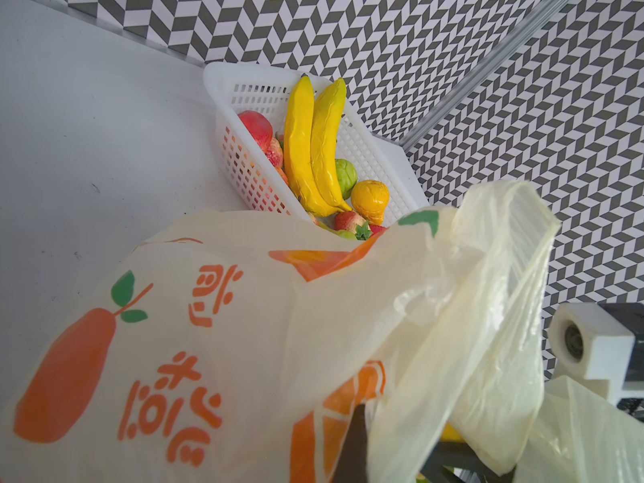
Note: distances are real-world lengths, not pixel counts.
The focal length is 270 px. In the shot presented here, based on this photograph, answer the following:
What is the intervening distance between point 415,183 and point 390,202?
0.342m

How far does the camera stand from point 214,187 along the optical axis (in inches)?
15.16

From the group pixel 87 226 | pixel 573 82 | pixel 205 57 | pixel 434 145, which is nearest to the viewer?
pixel 87 226

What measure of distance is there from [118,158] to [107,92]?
8.7 cm

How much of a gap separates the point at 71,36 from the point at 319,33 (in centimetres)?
33.6

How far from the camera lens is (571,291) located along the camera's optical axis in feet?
1.938

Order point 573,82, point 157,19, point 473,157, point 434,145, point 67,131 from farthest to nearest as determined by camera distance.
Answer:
point 434,145 → point 473,157 → point 573,82 → point 157,19 → point 67,131

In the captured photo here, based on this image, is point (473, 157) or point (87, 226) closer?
point (87, 226)

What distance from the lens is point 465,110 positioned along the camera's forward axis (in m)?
0.750

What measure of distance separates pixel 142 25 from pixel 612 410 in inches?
23.60

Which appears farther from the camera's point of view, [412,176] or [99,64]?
[412,176]

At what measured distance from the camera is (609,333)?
11.1 centimetres

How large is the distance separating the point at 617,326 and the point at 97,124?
0.470m

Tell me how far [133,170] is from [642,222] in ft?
2.998

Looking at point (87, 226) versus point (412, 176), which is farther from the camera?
point (412, 176)

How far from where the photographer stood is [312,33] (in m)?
0.510

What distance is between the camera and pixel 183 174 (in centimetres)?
36.7

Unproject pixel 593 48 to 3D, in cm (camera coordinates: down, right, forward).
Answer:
(-40.6, 60.2, 54.7)

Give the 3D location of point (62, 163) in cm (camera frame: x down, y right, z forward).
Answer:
(-6.5, -23.6, 30.1)

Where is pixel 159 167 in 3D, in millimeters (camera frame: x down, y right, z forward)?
(-77, -182, 355)

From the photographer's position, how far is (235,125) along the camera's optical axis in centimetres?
30.5

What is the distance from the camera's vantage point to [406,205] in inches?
19.27

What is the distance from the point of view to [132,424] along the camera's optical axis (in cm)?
11.4
